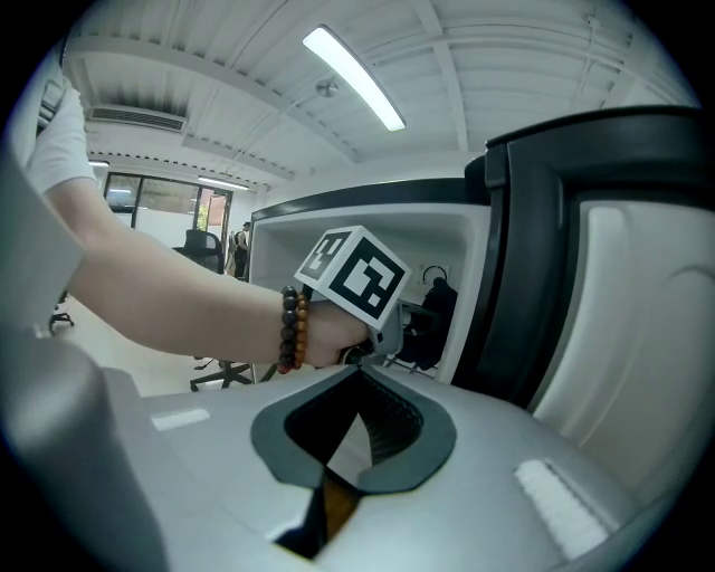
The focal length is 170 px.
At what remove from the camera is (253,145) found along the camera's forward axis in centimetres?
221.9

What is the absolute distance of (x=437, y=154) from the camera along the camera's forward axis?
1.836 m

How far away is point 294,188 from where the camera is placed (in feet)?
11.299

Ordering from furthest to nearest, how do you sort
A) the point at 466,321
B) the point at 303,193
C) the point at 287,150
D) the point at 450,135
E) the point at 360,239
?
the point at 303,193
the point at 287,150
the point at 450,135
the point at 360,239
the point at 466,321

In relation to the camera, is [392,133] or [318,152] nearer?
[392,133]

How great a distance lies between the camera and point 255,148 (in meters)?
2.301

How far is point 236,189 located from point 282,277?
502.0cm

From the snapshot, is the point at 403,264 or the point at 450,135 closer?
the point at 403,264

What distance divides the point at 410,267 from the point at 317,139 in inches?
105.78

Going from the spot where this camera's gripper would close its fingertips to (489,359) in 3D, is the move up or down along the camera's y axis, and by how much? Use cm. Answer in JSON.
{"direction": "up", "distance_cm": 2.1}

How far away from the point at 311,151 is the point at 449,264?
333.6 centimetres

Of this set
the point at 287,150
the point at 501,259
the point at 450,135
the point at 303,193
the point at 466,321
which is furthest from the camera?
the point at 303,193

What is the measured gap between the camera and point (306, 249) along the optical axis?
16.19 inches

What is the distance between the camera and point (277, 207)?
0.789 feet

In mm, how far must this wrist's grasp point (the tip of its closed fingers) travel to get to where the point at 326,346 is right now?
46

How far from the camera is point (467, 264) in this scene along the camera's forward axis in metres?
0.113

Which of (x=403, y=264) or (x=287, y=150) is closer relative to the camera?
(x=403, y=264)

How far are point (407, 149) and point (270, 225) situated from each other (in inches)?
106.60

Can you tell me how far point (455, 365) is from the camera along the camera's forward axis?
0.110 m

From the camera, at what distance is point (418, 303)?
330 millimetres

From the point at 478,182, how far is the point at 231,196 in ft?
17.727

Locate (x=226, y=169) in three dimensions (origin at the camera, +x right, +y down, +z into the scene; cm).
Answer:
(-307.0, -260.4, 280.2)

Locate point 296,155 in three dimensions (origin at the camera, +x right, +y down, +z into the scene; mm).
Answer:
(-1214, -2415, 2641)

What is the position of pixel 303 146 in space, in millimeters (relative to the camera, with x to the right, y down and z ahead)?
(-984, -2339, 2350)

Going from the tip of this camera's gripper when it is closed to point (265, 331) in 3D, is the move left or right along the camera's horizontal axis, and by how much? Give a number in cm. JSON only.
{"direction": "left", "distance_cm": 7.2}

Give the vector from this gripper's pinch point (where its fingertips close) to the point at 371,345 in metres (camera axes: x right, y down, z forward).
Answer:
(0.017, 0.005, 0.044)

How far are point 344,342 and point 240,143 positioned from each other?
12.567ft
